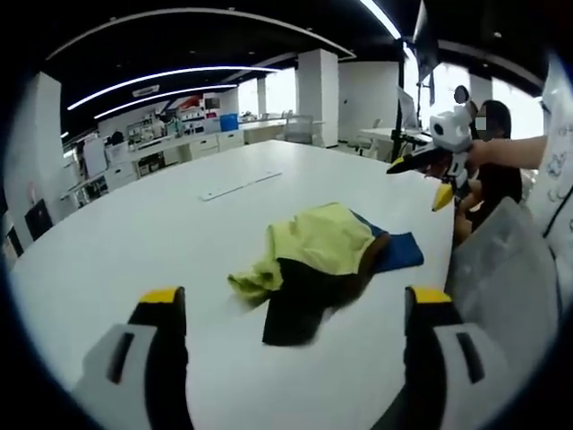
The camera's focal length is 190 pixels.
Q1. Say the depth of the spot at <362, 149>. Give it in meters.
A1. 3.030 meters

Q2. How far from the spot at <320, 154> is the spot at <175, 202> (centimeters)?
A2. 68.2 centimeters

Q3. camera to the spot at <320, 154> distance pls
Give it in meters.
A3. 0.896 meters

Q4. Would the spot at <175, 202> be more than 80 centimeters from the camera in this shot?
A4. no

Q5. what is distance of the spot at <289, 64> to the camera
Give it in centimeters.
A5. 445.9 centimeters

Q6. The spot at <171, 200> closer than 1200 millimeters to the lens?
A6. yes

